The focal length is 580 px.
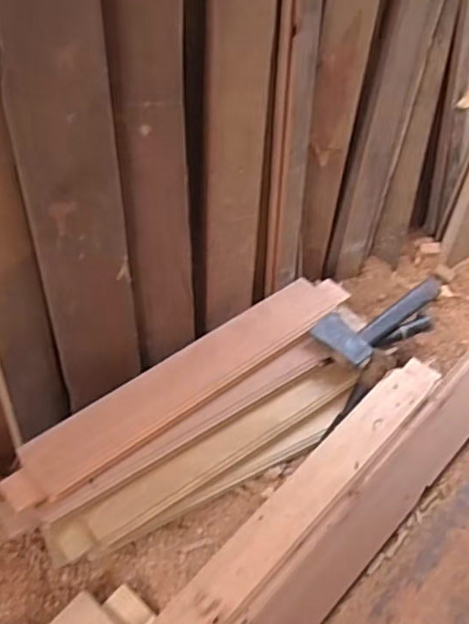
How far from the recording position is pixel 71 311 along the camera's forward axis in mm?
915

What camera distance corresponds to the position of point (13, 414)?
0.894 m

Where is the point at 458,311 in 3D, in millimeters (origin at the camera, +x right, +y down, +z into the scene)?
(521, 3, 1377)

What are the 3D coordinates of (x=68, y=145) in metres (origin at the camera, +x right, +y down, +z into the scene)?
(-0.213, -0.210, 0.777)

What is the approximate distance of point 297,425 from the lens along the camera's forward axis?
1022 millimetres

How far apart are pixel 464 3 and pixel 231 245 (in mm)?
659

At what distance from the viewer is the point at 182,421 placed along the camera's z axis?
942 millimetres

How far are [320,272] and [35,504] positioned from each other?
0.788 metres

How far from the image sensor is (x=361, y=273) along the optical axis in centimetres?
137.5

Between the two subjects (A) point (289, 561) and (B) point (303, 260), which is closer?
(A) point (289, 561)

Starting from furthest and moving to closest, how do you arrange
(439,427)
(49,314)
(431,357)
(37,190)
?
(431,357), (439,427), (49,314), (37,190)

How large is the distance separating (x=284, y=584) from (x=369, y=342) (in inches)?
18.68

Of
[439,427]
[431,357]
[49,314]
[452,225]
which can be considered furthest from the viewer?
[452,225]

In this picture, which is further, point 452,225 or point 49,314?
point 452,225

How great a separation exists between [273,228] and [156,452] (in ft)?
1.593

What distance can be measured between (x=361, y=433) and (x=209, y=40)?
0.654 metres

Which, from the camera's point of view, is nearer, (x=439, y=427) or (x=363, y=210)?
(x=439, y=427)

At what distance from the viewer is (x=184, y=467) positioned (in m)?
0.924

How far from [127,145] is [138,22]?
14.9 cm

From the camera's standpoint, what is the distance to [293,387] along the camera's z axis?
102.0 centimetres

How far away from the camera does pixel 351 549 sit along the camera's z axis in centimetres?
85.7

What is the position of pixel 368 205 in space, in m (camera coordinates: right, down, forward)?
(0.289, -0.225, 1.309)

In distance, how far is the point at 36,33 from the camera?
70.7 cm
